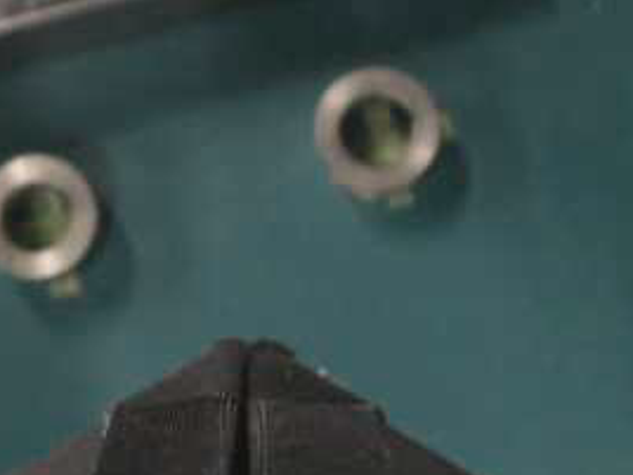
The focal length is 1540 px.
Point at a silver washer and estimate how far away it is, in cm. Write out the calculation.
Pixel: (31, 171)
Edge pixels: (2, 165), (71, 269)
Size in the image = √((71 − 2)² + (269 − 165)²) = 125 px
Real size ≈ 2.5 cm
Depth = focal length × real size / size in the image = 1540 × 2.5 / 125 = 30.8 cm
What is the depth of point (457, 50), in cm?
31.6
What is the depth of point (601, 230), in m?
0.31
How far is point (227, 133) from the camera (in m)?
0.32
